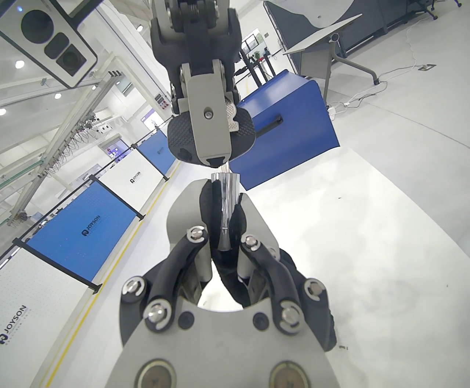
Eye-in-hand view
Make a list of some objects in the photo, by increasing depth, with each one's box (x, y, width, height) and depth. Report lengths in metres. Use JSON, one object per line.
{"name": "blue barrier panel", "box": [230, 70, 109, 120], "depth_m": 0.577}
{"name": "white folding table", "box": [283, 14, 97, 90], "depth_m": 1.982}
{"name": "blue barrier panel", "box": [27, 183, 108, 98], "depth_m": 2.535}
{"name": "white barrier panel", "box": [100, 150, 62, 61], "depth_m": 3.769}
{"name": "blue barrier panel", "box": [138, 130, 37, 44], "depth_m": 4.716}

